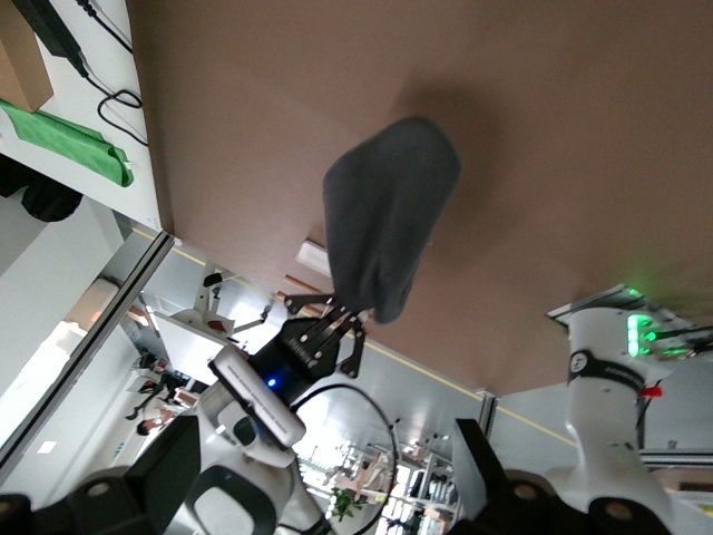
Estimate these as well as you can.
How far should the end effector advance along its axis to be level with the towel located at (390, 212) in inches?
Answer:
About 16.3 inches
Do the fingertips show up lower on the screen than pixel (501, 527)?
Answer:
No
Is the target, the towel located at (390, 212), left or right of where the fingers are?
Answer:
Right
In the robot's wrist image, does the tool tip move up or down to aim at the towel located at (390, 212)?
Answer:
Up
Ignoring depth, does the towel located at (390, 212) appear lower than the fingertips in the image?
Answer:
No
